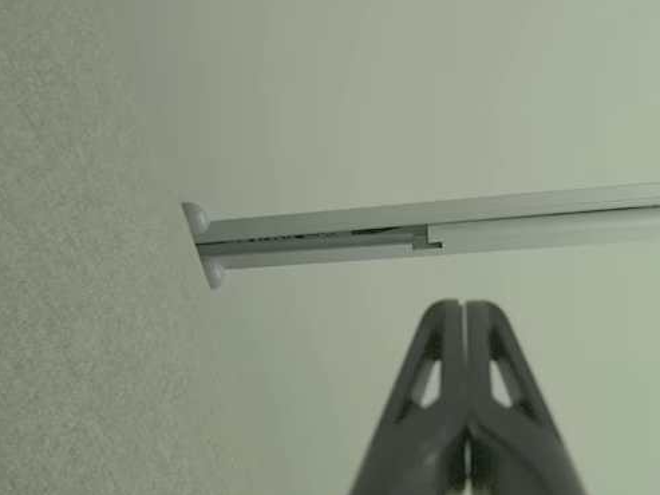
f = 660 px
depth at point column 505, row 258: 77 centimetres
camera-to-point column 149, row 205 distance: 37 centimetres
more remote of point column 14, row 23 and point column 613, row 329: point column 613, row 329
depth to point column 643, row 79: 65 centimetres
